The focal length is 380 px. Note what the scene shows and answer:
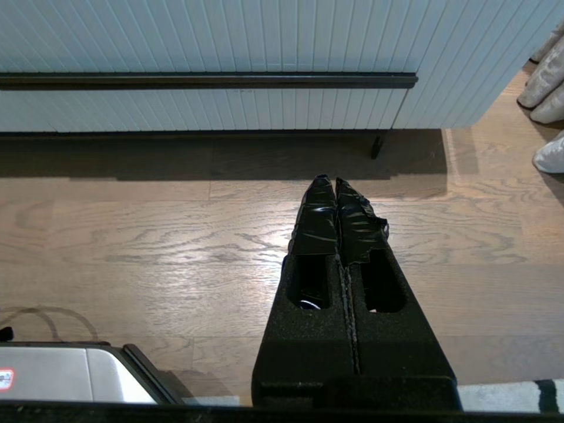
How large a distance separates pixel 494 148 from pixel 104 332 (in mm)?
851

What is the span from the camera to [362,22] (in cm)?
45.1

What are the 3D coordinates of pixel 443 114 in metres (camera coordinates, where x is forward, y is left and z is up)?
(0.626, -0.273, 0.165)

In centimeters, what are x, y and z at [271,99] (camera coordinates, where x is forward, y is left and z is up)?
(59.7, 1.6, 17.7)

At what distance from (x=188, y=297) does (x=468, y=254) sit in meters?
0.534

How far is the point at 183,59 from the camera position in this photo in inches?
20.39

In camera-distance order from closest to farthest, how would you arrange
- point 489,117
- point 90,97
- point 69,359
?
point 69,359 → point 90,97 → point 489,117

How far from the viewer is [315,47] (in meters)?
0.490

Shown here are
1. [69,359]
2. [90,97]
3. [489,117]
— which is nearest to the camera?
[69,359]

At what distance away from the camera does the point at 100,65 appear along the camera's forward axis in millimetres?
530

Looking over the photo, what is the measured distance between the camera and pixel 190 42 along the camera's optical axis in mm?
488

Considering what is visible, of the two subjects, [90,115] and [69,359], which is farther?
[90,115]

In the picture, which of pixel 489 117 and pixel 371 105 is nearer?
pixel 371 105

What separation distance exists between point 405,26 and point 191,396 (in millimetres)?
650

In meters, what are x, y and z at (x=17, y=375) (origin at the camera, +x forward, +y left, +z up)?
(0.429, 0.295, -0.183)

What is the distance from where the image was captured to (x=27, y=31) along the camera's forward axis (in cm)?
47.3

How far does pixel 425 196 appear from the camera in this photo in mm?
748

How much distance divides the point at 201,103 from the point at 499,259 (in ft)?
1.999

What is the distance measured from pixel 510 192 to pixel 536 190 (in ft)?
0.180

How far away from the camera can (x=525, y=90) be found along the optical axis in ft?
2.579

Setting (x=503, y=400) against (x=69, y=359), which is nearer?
(x=69, y=359)

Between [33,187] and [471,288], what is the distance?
890 millimetres

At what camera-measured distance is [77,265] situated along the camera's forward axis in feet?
2.407
